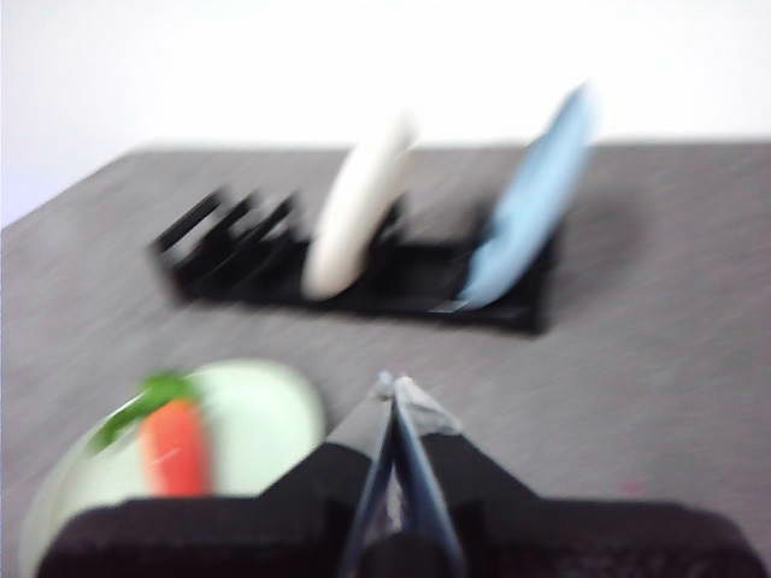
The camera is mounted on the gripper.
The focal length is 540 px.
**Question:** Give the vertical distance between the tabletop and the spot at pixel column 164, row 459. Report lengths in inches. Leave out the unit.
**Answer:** 1.3

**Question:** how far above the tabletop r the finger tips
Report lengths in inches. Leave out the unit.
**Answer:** 9.3

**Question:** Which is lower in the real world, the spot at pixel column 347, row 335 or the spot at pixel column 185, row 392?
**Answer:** spot at pixel column 347, row 335

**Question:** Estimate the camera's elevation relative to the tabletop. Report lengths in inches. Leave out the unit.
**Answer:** 13.2

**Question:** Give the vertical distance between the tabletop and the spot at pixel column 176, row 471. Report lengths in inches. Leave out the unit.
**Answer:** 1.2

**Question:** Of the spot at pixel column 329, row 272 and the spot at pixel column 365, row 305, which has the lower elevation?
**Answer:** spot at pixel column 365, row 305

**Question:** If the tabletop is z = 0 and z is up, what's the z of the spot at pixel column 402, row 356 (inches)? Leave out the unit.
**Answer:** 0.0

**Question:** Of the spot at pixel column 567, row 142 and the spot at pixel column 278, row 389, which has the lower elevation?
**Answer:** spot at pixel column 278, row 389

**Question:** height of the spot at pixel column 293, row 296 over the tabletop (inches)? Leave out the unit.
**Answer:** 0.8

